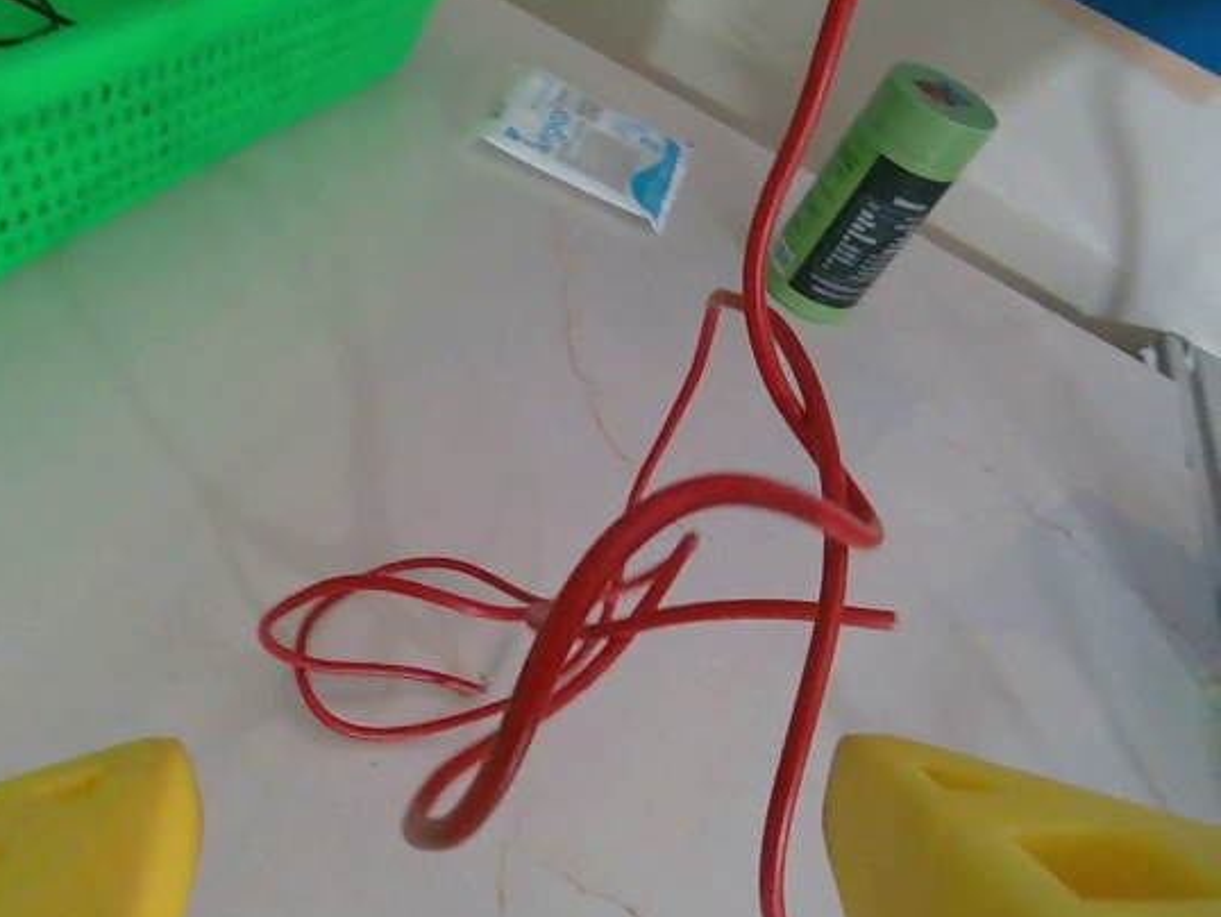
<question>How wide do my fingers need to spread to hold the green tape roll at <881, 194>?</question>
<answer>Somewhere near 4.8 centimetres.</answer>
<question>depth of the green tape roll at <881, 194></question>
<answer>It's roughly 37.3 centimetres from the lens.</answer>
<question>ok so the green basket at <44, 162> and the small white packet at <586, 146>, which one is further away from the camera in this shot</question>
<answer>The small white packet is more distant.</answer>
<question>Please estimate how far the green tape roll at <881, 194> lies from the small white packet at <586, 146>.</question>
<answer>About 14.5 centimetres, straight-line.</answer>
